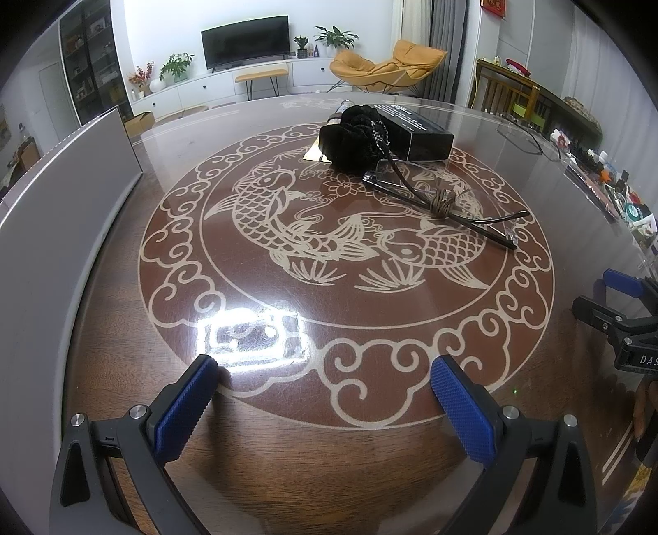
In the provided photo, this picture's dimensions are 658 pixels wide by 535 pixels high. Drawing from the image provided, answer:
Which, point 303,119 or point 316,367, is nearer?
point 316,367

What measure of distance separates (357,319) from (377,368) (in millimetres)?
28

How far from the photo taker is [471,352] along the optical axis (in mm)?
118

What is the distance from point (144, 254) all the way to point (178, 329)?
0.081 metres

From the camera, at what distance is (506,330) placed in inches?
4.86

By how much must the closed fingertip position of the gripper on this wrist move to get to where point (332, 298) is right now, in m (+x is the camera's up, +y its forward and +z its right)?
(0.028, 0.007, 0.005)

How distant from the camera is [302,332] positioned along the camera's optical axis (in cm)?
12.7

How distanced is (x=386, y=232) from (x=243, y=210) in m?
0.107

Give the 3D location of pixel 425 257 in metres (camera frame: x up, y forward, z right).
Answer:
(0.019, 0.154, 0.067)

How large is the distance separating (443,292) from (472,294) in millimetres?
21

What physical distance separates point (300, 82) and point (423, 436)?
9.253ft

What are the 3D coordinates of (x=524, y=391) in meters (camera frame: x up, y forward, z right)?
(-0.061, 0.101, 0.115)

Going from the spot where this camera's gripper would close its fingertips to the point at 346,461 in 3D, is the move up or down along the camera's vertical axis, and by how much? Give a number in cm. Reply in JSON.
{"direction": "down", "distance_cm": 4.2}

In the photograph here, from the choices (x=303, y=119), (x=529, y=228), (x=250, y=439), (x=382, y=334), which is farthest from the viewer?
(x=303, y=119)

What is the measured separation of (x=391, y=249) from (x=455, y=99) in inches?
101.78

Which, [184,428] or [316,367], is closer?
[184,428]

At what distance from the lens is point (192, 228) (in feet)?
0.566

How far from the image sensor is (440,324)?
128 mm

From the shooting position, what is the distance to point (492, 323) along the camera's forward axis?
0.127 m

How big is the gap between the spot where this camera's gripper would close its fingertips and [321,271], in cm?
4.7

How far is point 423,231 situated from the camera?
167 millimetres

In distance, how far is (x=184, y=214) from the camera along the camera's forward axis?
0.601ft

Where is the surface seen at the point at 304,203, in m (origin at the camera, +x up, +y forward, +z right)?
(0.063, 0.184, -0.015)

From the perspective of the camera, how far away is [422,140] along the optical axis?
0.660 feet

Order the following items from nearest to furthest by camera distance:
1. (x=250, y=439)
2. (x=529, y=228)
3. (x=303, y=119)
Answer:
1. (x=250, y=439)
2. (x=529, y=228)
3. (x=303, y=119)

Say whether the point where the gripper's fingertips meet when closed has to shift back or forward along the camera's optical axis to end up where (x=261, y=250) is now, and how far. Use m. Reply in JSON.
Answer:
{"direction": "forward", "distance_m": 0.027}
